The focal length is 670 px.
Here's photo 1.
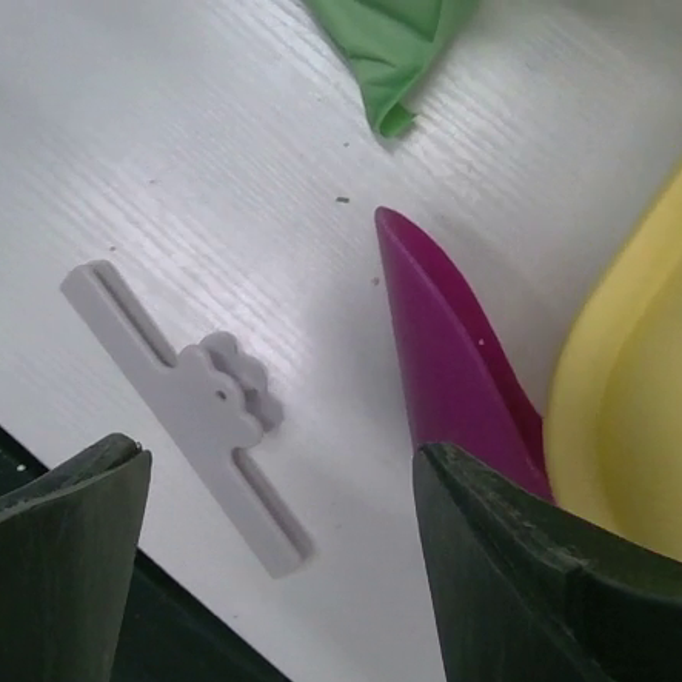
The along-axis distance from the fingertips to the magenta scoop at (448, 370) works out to 4.1 cm.
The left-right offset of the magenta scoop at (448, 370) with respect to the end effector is 4.9 cm to the right.
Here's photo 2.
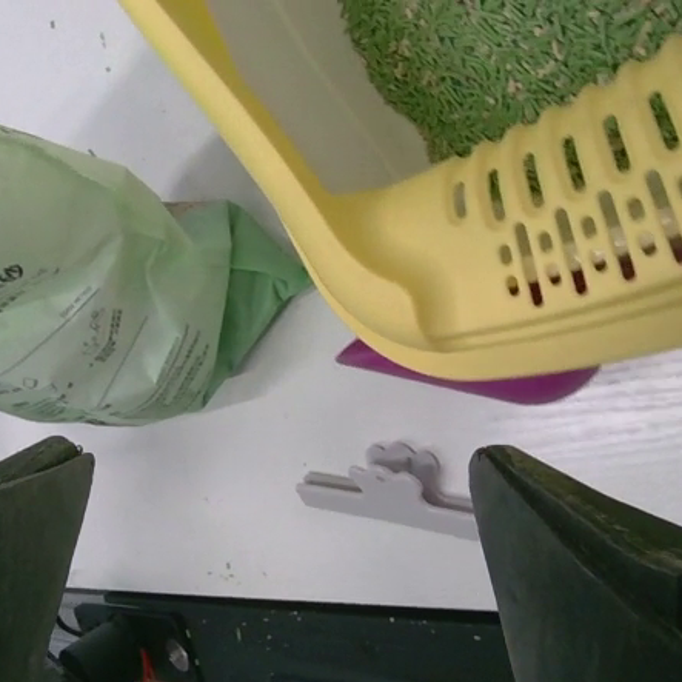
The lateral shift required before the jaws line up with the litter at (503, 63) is 8.4 cm to the right.
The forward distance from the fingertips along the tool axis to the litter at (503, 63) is 16.7 cm.
